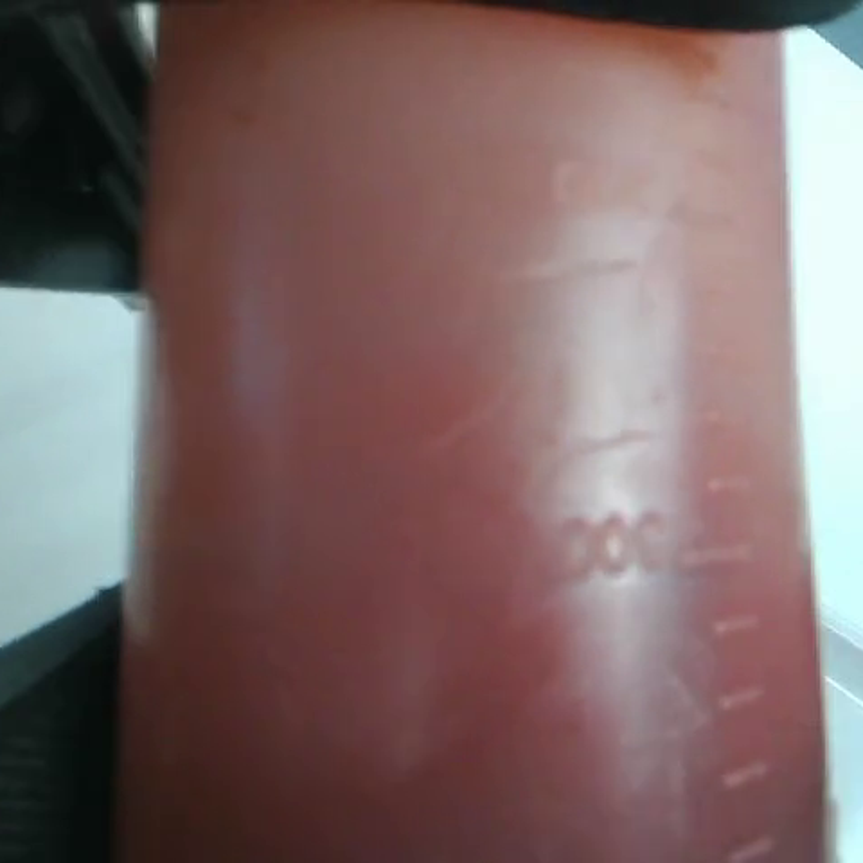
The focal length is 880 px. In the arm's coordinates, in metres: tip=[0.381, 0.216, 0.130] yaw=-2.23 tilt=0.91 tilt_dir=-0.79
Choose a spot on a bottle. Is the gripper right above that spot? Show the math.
Bottle: at (468, 601)
Where the gripper would land: (467, 793)
Offset right in the picture ~ -0.019 m
Offset up in the picture ~ -0.013 m, ignoring height (the point only appears above the landing spot because of the viewpoint)
Picture right, in the arm's axes = (cos(yaw), sin(yaw)) = (cos(-2.23), sin(-2.23)) = (-0.612, -0.790)
Picture up, in the arm's axes = (-sin(yaw), cos(yaw)) = (0.790, -0.612)
Move = offset right * picture right + offset up * picture up = -0.019 * (-0.612, -0.790) + (-0.013) * (0.790, -0.612) = (0.001, 0.023) m
Target = tip + move = (0.381, 0.216) + (0.001, 0.023) = (0.382, 0.239) m
Length of the move = sqrt(0.001**2 + 0.023**2) = 0.023 m
Lined up (within 0.02 m)? 0.023 >= 0.02, so no
